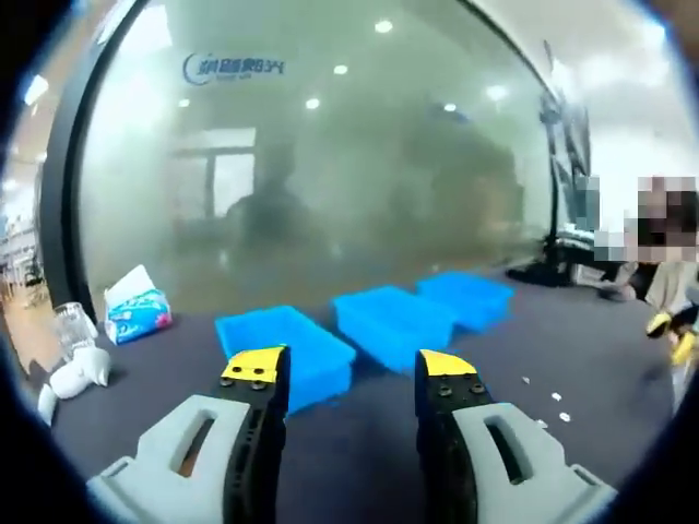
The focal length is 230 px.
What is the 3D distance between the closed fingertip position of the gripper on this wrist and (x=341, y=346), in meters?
0.119

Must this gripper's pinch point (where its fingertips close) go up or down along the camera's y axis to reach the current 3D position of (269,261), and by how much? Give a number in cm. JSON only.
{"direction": "up", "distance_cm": 3.3}

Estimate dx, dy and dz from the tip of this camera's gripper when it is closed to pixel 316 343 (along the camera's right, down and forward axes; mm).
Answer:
(-43, 50, 117)

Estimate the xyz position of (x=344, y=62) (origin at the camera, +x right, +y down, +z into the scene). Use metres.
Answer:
(-0.030, -0.469, 0.431)

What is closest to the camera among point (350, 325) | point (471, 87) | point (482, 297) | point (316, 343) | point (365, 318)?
point (316, 343)

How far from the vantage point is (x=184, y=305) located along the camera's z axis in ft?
1.219

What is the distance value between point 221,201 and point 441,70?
2.561 feet

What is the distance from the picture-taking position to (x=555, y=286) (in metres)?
0.473

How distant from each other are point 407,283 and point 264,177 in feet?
1.444

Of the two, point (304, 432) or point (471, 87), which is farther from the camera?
point (471, 87)

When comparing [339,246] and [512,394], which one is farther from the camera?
[339,246]

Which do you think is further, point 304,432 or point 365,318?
point 365,318

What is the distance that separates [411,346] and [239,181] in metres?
0.406

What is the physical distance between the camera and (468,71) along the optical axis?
0.626 meters

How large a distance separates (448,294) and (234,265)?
0.421m

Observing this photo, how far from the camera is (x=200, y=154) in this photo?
34.3 cm

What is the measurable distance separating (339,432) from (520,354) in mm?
262

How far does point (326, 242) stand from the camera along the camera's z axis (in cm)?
49.8

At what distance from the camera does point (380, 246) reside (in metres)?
0.565

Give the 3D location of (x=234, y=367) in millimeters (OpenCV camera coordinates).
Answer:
(-50, 47, 77)

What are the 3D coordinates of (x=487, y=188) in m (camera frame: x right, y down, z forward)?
(0.487, -0.240, 0.743)

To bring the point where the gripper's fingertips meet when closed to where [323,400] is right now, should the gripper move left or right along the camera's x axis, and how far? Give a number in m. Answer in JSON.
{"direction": "left", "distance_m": 0.032}

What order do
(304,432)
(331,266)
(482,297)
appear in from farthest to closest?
1. (331,266)
2. (482,297)
3. (304,432)

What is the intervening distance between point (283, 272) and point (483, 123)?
0.863m

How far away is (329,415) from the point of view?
18.6 cm

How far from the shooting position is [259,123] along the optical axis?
38.5cm

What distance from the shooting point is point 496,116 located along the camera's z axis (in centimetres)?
73.0
